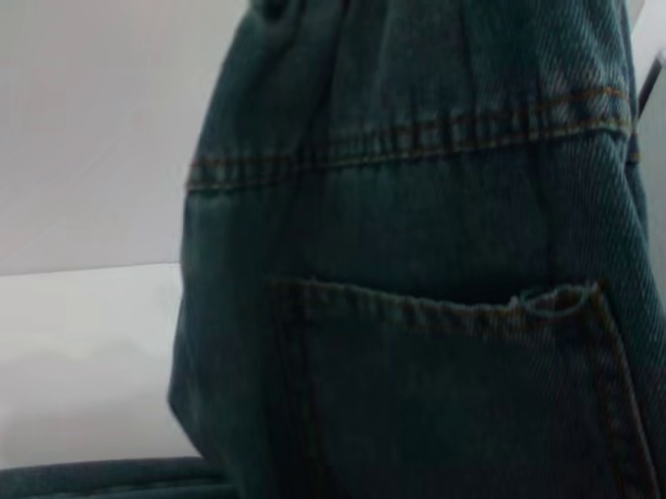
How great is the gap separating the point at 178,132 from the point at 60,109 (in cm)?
10.7

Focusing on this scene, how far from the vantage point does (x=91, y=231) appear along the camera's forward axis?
0.470 meters

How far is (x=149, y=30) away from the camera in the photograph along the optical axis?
434 millimetres

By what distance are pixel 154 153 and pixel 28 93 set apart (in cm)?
11.6

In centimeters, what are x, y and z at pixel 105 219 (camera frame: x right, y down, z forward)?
(-16.5, -2.4, 47.7)

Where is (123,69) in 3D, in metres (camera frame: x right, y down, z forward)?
(-0.137, -0.124, 0.431)

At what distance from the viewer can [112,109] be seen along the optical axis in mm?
439

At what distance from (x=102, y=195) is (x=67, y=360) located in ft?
0.514

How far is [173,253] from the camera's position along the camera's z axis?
0.559 metres

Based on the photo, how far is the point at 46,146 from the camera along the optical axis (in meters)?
0.408

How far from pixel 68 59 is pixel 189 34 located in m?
0.101

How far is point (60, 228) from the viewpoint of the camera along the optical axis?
44.6cm

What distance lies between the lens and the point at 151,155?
0.486 metres

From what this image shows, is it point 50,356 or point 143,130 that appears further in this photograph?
point 143,130

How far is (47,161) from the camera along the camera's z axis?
0.414 meters

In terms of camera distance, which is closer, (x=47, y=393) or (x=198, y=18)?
(x=47, y=393)

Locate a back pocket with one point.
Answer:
(438, 395)
